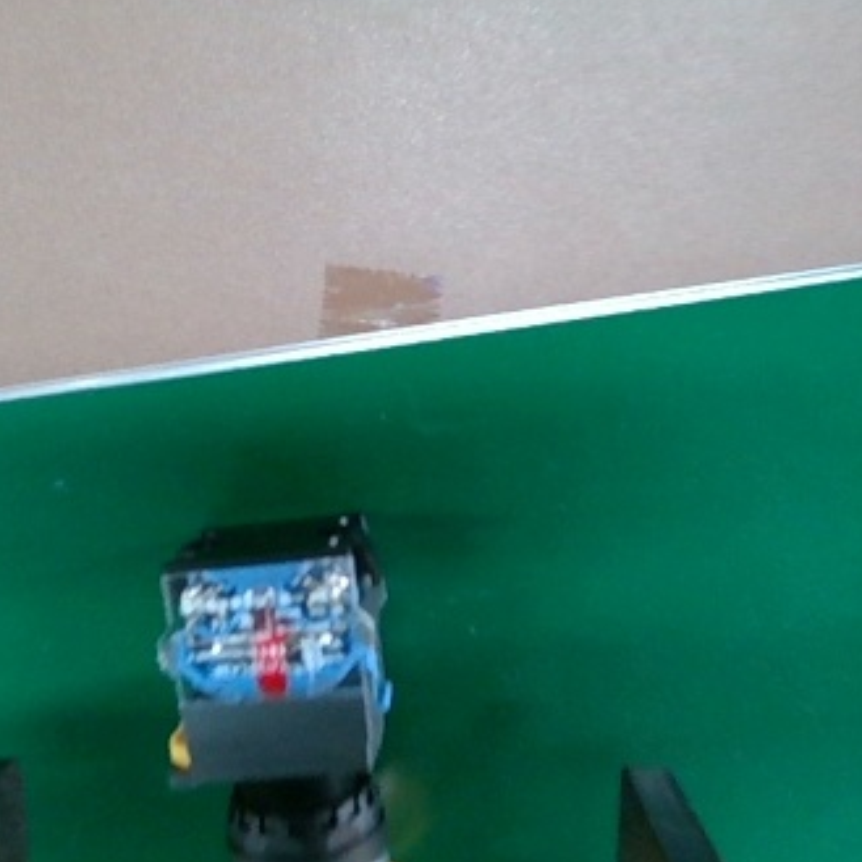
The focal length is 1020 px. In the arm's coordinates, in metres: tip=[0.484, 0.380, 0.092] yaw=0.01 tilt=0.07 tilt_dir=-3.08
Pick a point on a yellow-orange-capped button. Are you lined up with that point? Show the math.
Yellow-orange-capped button: pixel (279, 669)
Spot straight below the gripper: (330, 792)
Error right in the image ≈ -0.007 m
Error up in the image ≈ 0.023 m
Image right, in the arm's axes = (cos(yaw), sin(yaw)) = (cos(0.01), sin(0.01)) = (1.000, 0.010)
Image up, in the arm's axes = (-sin(yaw), cos(yaw)) = (-0.010, 1.000)
Move = error right * image right + error up * image up = -0.007 * (1.000, 0.010) + 0.023 * (-0.010, 1.000) = (-0.007, 0.023) m
Goal = tip + move = (0.484, 0.380) + (-0.007, 0.023) = (0.477, 0.403) m
Length of the move = sqrt((-0.007)^2 + 0.023^2) = 0.024 m
Lined up (within 0.02 m)? 0.024 >= 0.02, so no
